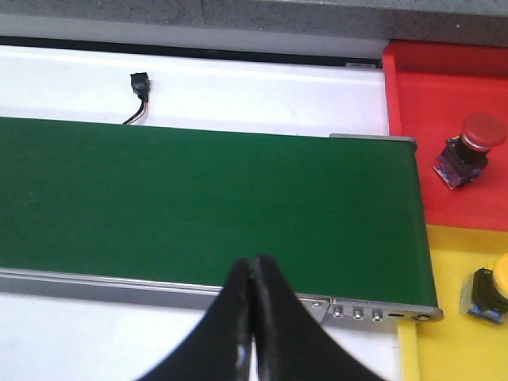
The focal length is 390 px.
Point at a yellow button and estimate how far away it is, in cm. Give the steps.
Position in the image: (500, 274)
Endpoints: (500, 257), (500, 293)
Size in the image = 293 − 257 = 36 px
True size ≈ 2.6 cm
Depth = focal length × true size / size in the image = 390 × 2.6 / 36 = 28.2 cm
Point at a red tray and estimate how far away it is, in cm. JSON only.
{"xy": [440, 83], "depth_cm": 48.7}
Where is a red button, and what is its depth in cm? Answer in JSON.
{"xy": [484, 130], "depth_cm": 35.0}
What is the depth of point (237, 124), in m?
0.460
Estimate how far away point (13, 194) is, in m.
0.337
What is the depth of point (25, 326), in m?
0.344
